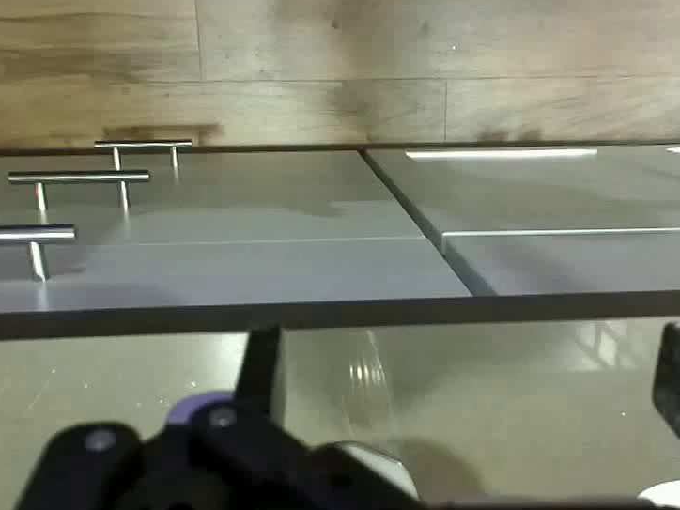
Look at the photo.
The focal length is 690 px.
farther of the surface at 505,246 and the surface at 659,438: the surface at 505,246
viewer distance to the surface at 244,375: 13.2 centimetres
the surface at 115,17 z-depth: 109.5 centimetres
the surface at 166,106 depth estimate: 113.1 centimetres
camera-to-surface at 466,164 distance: 88.5 centimetres
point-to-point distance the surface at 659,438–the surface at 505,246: 17.6 centimetres
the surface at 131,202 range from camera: 65.7 centimetres
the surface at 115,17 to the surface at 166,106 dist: 15.1 centimetres
